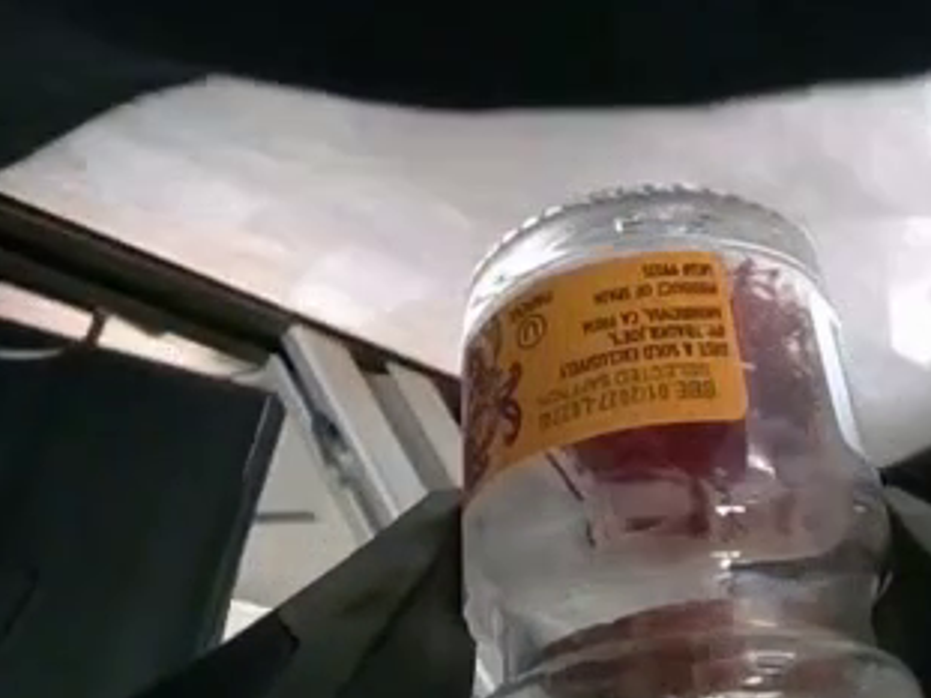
What's the real length of the orange label, longest dimension in cm? Round it. Just the number.
Answer:
3
